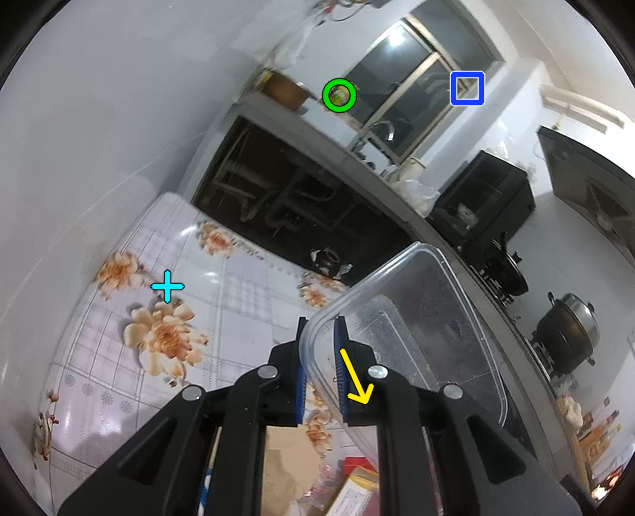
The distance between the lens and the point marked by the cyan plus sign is 32.6 cm.
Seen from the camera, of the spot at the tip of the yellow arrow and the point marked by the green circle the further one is the point marked by the green circle.
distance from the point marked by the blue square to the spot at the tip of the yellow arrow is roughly 213.3 cm
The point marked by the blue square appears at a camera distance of 120.6 cm.
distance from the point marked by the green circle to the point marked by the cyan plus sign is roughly 137.3 cm
